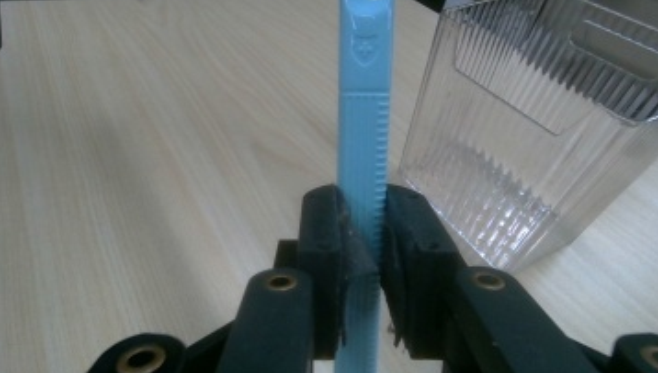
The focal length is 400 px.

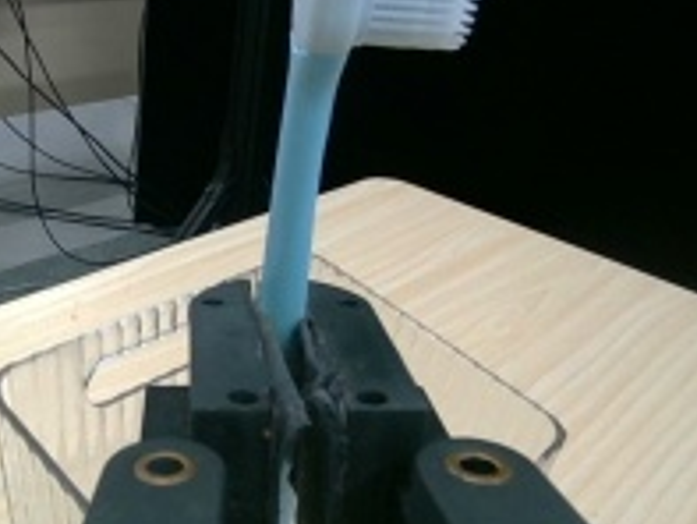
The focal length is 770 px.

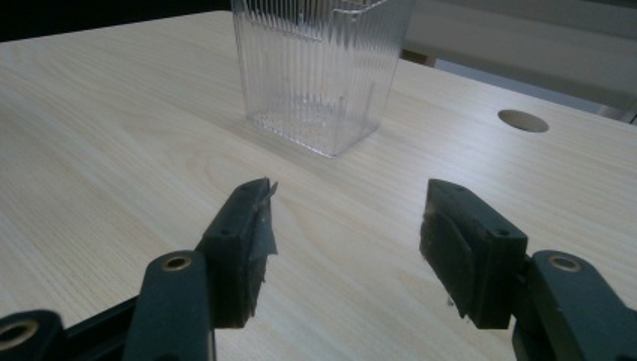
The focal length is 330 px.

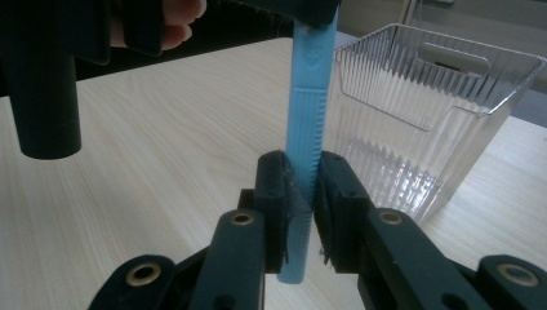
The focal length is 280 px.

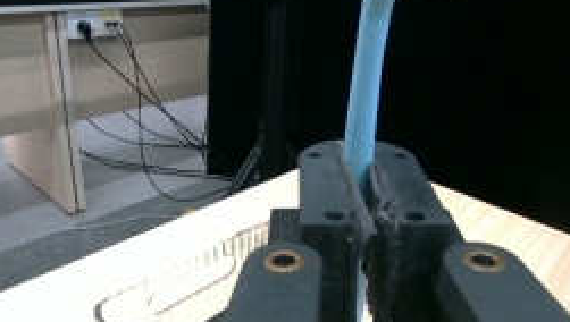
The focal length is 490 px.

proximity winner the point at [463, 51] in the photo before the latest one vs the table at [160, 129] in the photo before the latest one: the point at [463, 51] in the photo before the latest one
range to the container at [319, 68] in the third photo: 0.215 meters
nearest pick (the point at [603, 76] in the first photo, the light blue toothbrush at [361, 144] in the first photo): the light blue toothbrush at [361, 144] in the first photo
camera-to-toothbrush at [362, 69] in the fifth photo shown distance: 0.094 meters
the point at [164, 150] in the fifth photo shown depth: 2.005 meters
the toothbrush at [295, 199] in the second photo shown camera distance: 0.096 meters
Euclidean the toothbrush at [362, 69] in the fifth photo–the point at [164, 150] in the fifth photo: 1.974 meters
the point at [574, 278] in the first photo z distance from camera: 0.228 meters
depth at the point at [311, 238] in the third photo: 0.191 meters
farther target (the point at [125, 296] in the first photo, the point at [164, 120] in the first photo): the point at [164, 120] in the first photo
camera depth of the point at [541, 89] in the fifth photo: 0.982 meters
